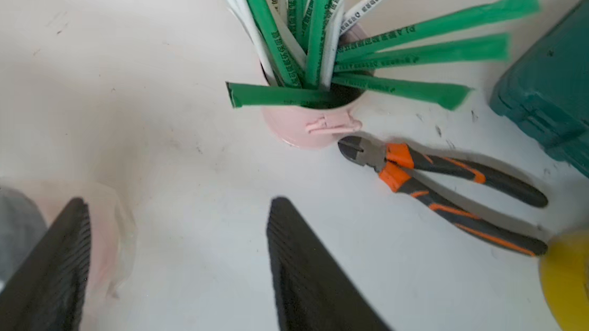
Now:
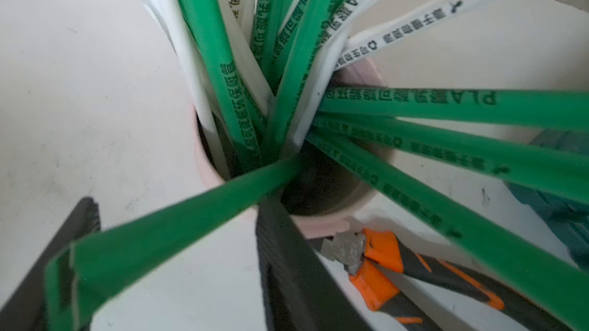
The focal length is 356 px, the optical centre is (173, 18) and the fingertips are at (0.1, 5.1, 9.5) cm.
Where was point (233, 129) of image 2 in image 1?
[285, 77]
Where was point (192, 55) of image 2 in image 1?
[258, 36]
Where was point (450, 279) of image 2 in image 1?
[446, 166]
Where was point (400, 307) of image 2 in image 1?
[412, 185]
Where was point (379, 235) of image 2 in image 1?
[395, 145]
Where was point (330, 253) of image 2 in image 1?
[362, 160]
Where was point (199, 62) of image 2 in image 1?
[262, 40]
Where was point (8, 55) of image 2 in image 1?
[126, 65]
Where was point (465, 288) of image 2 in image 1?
[457, 170]
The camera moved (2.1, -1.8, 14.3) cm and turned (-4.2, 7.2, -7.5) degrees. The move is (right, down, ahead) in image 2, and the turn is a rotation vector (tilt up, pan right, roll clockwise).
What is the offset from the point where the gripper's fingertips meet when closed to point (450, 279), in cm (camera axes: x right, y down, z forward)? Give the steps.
In image 1: (446, 166)
Lens distortion: small
Without the rotation = (446, 166) rotated by (4.2, -7.2, 7.5) degrees = (357, 154)
Parallax in y = 154 - 279 = -125 px
Pixels from centre = 154 - 18 = 136 px
Depth = (focal length · move down - pixels from centre · move ahead) / parallax = (356 · (-1.8) - 136 · 14.3) / (-125) = (-640.8 - 1944.8) / (-125) = -2585.6 / (-125) = 20.7 cm
Right of the camera ≈ 16.1 cm
Down from the camera ≈ 14.3 cm
Offset = (right, down, depth) - fingertips = (16.1, 14.3, 20.7) - (0.1, 5.1, 9.5) = (16.0, 9.2, 11.2) cm
Between the fingers? no
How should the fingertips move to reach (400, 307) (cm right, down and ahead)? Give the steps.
In image 1: (412, 185)
Lens distortion: small
Without the rotation = (412, 185) rotated by (4.2, -7.2, 7.5) degrees = (326, 168)
Parallax in y = 168 - 307 = -139 px
Pixels from centre = 168 - 18 = 150 px
Depth = (focal length · move down - pixels from centre · move ahead) / parallax = (356 · (-1.8) - 150 · 14.3) / (-139) = (-640.8 - 2145) / (-139) = -2785.8 / (-139) = 20.0 cm
Right of the camera ≈ 12.7 cm
Down from the camera ≈ 15.3 cm
Offset = (right, down, depth) - fingertips = (12.7, 15.3, 20.0) - (0.1, 5.1, 9.5) = (12.6, 10.2, 10.5) cm
Between the fingers? no
